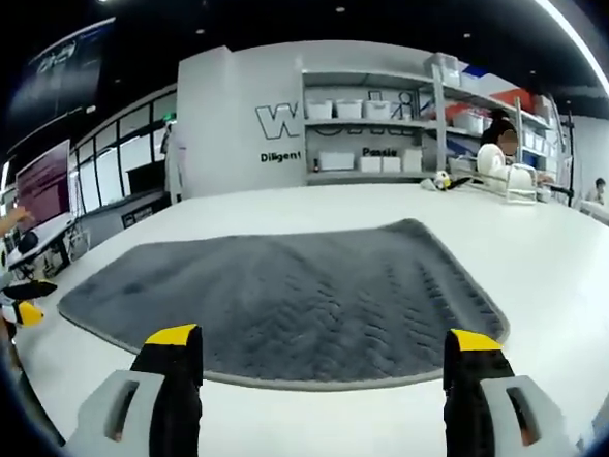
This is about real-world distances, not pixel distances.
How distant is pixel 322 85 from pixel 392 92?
37.11 inches

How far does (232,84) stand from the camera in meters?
2.220

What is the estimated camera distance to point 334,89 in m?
2.320

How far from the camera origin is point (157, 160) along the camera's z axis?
3.064m

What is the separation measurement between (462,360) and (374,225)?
434 millimetres

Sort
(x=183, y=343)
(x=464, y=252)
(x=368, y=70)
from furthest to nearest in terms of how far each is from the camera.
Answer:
(x=368, y=70), (x=464, y=252), (x=183, y=343)

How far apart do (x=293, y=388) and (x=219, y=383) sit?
0.065 metres

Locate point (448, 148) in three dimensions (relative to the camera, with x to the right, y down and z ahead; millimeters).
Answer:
(2011, -1156, 2461)

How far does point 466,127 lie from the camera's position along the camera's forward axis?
1989 millimetres

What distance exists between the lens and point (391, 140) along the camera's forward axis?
2531mm

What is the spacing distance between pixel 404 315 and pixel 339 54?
10.179 ft

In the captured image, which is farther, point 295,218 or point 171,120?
point 171,120

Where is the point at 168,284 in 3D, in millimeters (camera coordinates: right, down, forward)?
(-217, 87, 289)

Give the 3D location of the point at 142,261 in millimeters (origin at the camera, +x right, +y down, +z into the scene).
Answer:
(-355, 68, 376)

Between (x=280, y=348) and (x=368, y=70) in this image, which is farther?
(x=368, y=70)

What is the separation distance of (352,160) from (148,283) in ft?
7.826

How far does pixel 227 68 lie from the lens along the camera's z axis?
2.119m

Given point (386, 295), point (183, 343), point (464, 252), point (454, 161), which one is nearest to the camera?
point (183, 343)

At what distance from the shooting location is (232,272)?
12.67 inches

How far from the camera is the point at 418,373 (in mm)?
132

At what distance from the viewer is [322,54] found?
218.4 centimetres

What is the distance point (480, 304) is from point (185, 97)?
3.242 m

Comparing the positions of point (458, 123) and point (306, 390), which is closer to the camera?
point (306, 390)
